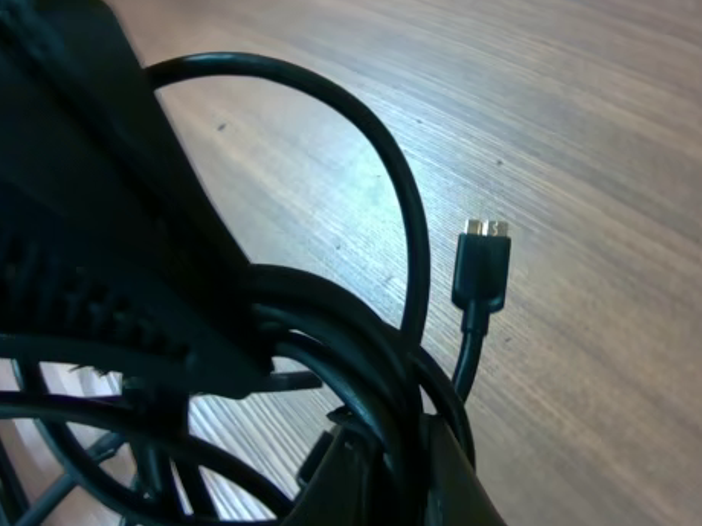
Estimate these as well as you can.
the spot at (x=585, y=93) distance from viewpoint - 0.367 m.
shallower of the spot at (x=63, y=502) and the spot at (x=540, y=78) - The spot at (x=540, y=78).
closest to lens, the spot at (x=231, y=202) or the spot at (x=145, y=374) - The spot at (x=145, y=374).
